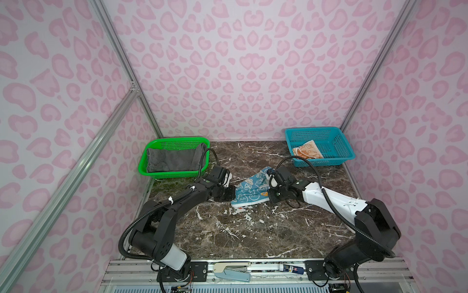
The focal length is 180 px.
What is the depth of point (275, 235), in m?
0.841
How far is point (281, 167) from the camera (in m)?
0.700
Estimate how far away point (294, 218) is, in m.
0.893
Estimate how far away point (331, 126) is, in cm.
119.2
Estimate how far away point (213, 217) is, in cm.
89.8
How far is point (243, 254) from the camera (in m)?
0.795
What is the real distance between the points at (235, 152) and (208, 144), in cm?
18.5
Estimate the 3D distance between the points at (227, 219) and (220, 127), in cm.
58.0
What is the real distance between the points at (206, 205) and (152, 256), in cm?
49.9
